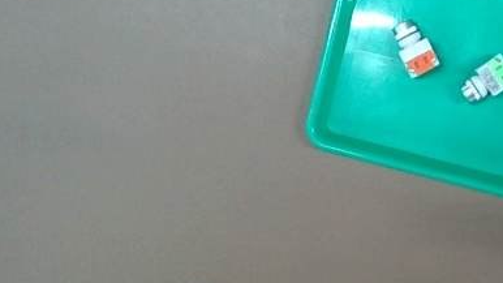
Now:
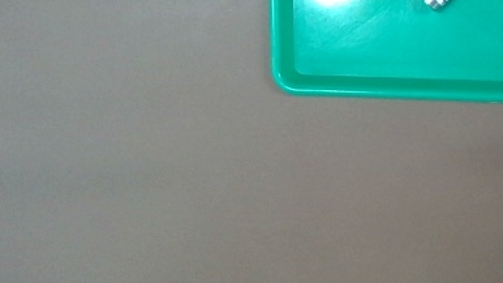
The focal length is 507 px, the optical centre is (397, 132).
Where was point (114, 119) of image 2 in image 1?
[138, 132]
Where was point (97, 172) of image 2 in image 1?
[105, 180]
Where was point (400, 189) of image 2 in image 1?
[398, 260]
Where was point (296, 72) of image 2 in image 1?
[327, 129]
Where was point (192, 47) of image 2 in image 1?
[234, 83]
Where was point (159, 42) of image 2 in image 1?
[204, 71]
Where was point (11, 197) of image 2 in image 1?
[10, 185]
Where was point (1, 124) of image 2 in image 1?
[24, 113]
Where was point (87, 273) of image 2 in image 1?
[65, 277]
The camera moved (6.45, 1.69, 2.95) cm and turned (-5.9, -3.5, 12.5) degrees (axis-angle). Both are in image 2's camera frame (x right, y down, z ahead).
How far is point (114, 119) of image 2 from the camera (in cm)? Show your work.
In image 1: (138, 132)
Lens distortion: small
Without the rotation = (138, 132) rotated by (5.9, 3.5, -12.5) degrees = (176, 132)
Disparity in x = 176 − 114 = 62 px
Pixels from centre = 176 − 397 = -221 px
Depth = (focal length × move right − pixels from centre × move ahead) / disparity = (507 × 6.45 − (-221) × 2.95) / 62 = (3270.15 − (-651.95)) / 62 = 3922.1 / 62 = 63.3 cm
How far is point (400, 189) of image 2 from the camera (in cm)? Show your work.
In image 1: (398, 260)
Lens distortion: small
Without the rotation = (398, 260) rotated by (5.9, 3.5, -12.5) degrees = (450, 200)
Disparity in x = 450 − 400 = 50 px
Pixels from centre = 450 − 397 = 53 px
Depth = (focal length × move right − pixels from centre × move ahead) / disparity = (507 × 6.45 − 53 × 2.95) / 50 = (3270.15 − 156.35) / 50 = 3113.8 / 50 = 62.3 cm
